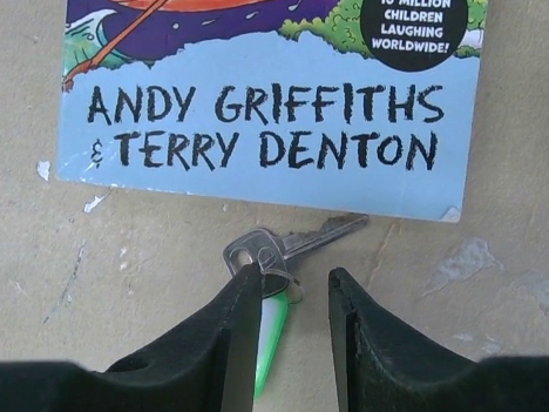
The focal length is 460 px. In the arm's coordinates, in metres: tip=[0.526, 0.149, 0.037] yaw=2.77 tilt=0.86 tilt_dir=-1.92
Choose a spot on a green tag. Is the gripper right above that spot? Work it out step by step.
Green tag: at (270, 339)
Going straight down, the gripper lands at: (290, 271)
Offset right in the picture ≈ -0.006 m
Offset up in the picture ≈ -0.025 m
Picture right, in the arm's axes = (cos(yaw), sin(yaw)) = (cos(2.77), sin(2.77)) = (-0.932, 0.363)
Picture up, in the arm's axes = (-sin(yaw), cos(yaw)) = (-0.363, -0.932)
Move = offset right * picture right + offset up * picture up = -0.006 * (-0.932, 0.363) + (-0.025) * (-0.363, -0.932) = (0.015, 0.021) m
Goal = tip + move = (0.526, 0.149) + (0.015, 0.021) = (0.541, 0.170) m
Distance to move = sqrt(0.015^2 + 0.021^2) = 0.026 m
Lined up (within 0.02 m)? 0.026 >= 0.02, so no
